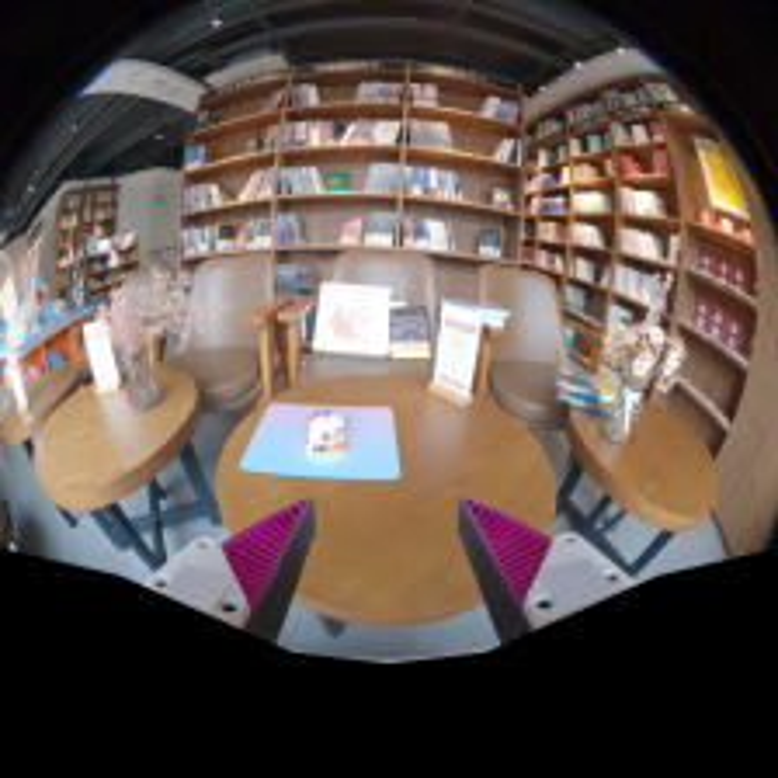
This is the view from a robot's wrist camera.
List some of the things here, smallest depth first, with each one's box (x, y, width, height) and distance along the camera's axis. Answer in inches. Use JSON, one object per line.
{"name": "blue pink mouse pad", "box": [240, 403, 159, 76], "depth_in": 19.6}
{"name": "glass vase", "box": [118, 347, 42, 63], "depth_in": 20.6}
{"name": "glass vase", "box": [601, 386, 42, 59], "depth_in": 21.1}
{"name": "white sign stand", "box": [427, 302, 56, 104], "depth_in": 26.0}
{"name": "brown leather chair", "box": [125, 254, 167, 159], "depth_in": 40.6}
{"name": "brown leather chair", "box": [479, 264, 122, 167], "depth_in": 43.9}
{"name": "framed picture", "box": [313, 281, 79, 77], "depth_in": 46.1}
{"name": "book", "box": [389, 306, 42, 52], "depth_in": 46.2}
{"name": "brown leather chair", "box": [278, 250, 160, 139], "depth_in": 47.9}
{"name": "framed picture", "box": [493, 184, 21, 24], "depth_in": 69.4}
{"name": "book", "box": [326, 170, 25, 21], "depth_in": 71.0}
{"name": "book", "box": [365, 212, 31, 35], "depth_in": 72.3}
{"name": "framed picture", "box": [479, 229, 25, 28], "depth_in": 77.2}
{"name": "book", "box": [340, 219, 21, 24], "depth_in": 79.8}

